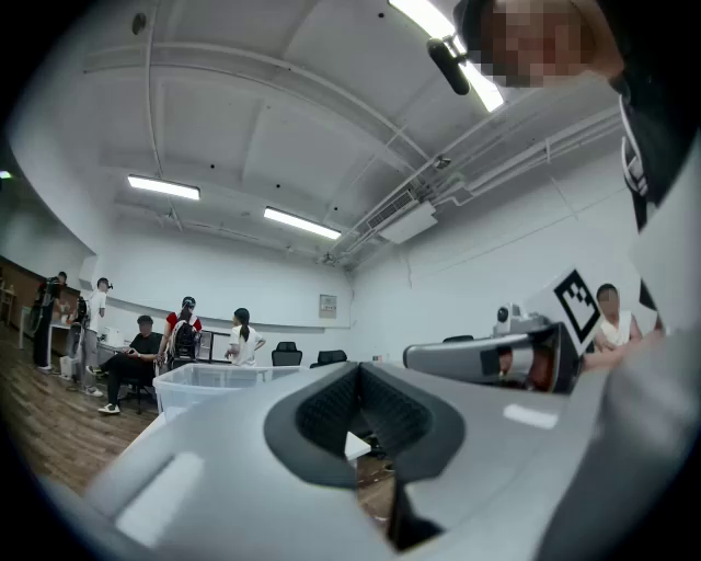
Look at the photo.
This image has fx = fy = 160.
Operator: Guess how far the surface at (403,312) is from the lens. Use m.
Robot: Around 2.86 m.
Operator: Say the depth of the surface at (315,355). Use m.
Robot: Somewhere near 3.34 m.
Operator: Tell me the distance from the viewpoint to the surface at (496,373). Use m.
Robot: That's 0.09 m.
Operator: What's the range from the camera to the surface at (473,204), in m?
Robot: Around 2.09 m.
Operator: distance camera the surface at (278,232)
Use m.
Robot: Approximately 3.10 m.
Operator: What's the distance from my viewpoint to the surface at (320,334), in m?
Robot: It's 3.53 m away.
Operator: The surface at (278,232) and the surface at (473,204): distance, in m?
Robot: About 3.52 m apart.
